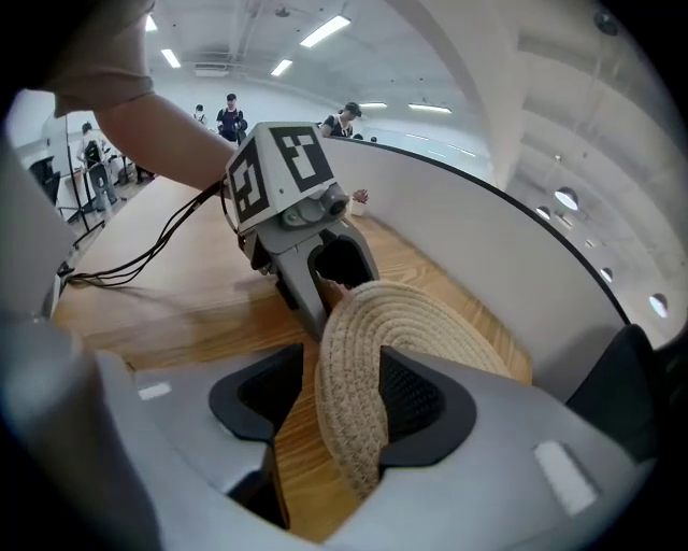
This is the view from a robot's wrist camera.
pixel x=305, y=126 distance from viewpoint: 11 cm
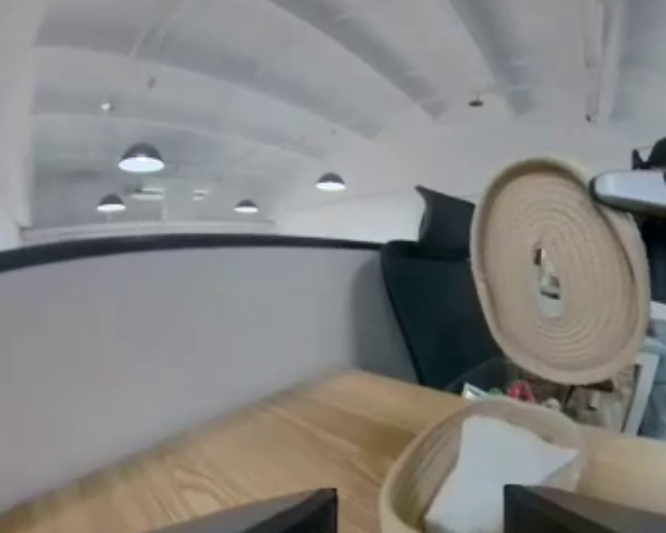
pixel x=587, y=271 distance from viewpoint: 20 cm
